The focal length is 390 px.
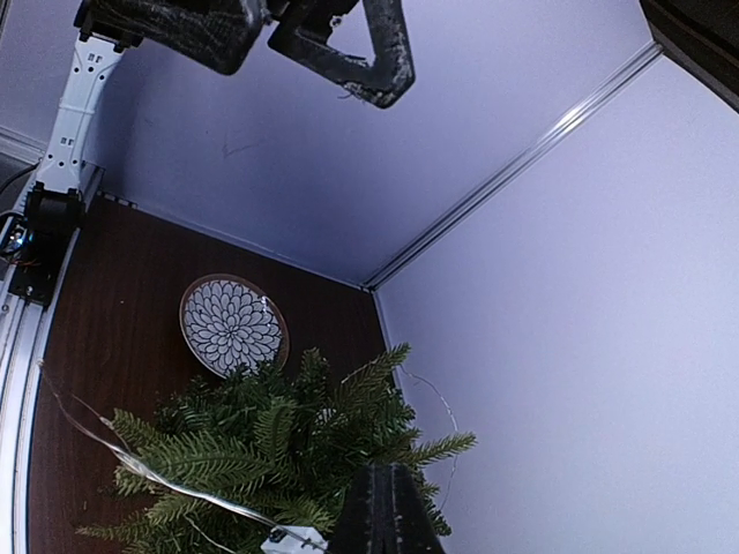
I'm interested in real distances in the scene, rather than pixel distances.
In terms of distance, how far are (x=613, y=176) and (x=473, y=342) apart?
450 millimetres

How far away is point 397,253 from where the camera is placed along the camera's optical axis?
39.56 inches

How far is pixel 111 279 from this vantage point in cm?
52.5

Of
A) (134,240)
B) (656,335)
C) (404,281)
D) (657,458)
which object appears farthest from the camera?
(404,281)

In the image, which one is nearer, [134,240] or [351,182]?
[134,240]

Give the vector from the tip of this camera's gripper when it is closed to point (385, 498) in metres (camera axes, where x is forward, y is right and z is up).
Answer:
(-0.017, 0.000, 0.007)

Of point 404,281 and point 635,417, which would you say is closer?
point 635,417

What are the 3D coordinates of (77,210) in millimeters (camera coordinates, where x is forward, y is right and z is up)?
(404, -386, 82)

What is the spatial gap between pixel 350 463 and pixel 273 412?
0.281ft

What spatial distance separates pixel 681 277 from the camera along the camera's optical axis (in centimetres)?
52.2

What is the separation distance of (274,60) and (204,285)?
1.289 ft

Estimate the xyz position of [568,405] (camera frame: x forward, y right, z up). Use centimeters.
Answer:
(61.5, 34.5, -23.5)

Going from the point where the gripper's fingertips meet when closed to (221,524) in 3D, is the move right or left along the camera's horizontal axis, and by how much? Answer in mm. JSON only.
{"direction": "left", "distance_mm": 123}

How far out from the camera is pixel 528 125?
758 mm

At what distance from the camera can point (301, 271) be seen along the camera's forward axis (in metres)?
0.883

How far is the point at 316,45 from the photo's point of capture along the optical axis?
122 millimetres

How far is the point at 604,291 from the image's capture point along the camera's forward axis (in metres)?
0.626

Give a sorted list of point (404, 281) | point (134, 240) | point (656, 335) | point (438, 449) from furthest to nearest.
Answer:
point (404, 281), point (134, 240), point (656, 335), point (438, 449)

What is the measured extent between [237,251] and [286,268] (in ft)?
0.412

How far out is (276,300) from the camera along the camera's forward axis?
774 mm

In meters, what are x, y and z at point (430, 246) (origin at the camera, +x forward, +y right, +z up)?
(0.971, 0.137, 0.068)

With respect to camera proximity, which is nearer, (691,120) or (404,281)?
(691,120)

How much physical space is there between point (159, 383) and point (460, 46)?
28.67 inches

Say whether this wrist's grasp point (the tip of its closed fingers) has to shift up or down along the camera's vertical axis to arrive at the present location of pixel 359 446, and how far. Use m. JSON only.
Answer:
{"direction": "down", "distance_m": 0.053}

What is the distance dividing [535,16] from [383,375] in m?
0.662

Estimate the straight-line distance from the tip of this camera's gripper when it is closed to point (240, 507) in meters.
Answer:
0.137

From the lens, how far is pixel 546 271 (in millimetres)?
725
